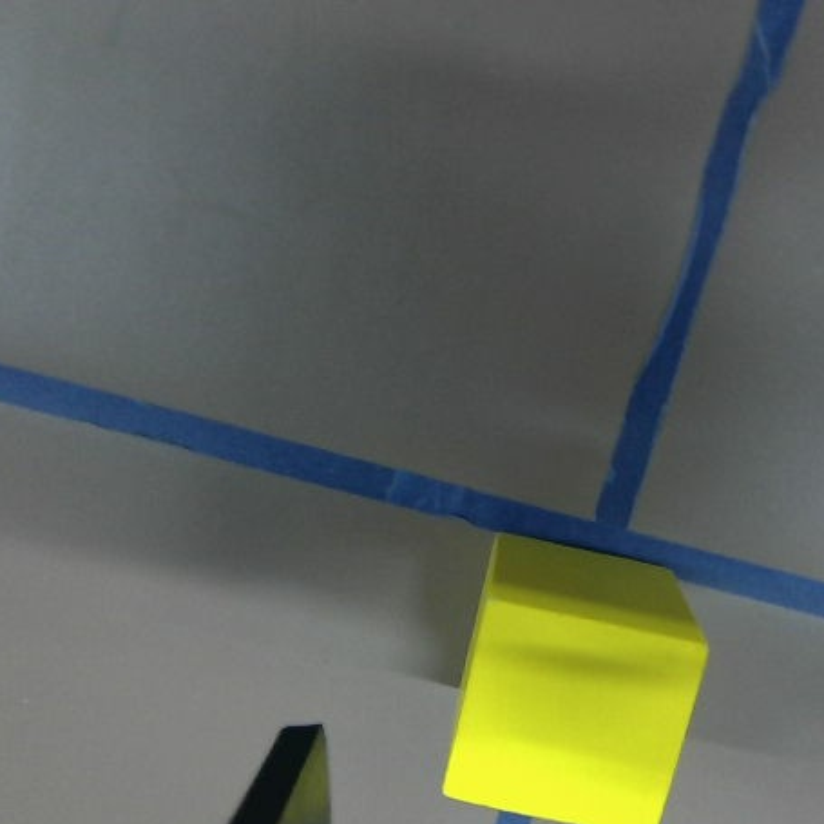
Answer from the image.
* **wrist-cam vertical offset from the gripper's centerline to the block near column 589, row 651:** 0.9 centimeters up
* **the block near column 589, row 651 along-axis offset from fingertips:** 2.3 centimeters
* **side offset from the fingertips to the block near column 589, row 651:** 0.4 centimeters to the right
